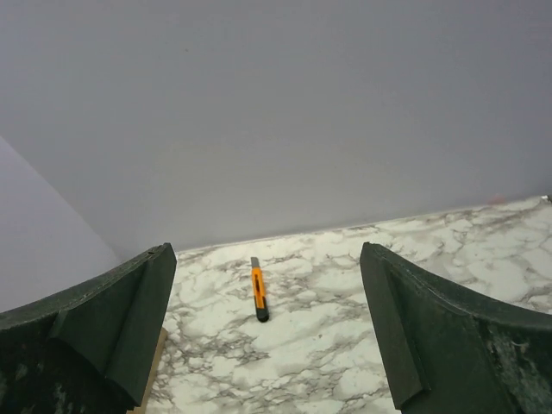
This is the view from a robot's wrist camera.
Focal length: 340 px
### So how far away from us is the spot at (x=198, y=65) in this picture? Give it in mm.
The depth is 648 millimeters.

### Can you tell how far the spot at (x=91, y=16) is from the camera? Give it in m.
Around 0.622 meters.

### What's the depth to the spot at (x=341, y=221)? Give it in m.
Close to 0.841 meters.

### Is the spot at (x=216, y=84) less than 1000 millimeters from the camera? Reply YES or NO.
YES

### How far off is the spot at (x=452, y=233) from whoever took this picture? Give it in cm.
Approximately 70.5 centimeters.

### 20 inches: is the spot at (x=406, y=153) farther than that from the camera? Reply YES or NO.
YES

